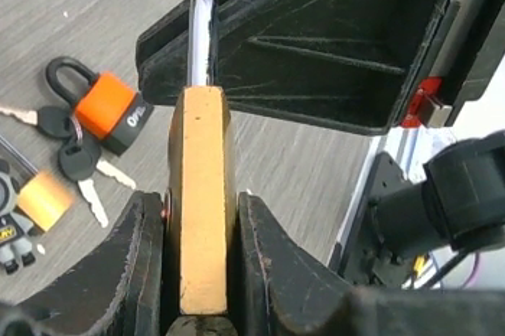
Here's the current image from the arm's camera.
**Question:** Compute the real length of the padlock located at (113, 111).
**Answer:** Approx. 7.2 cm

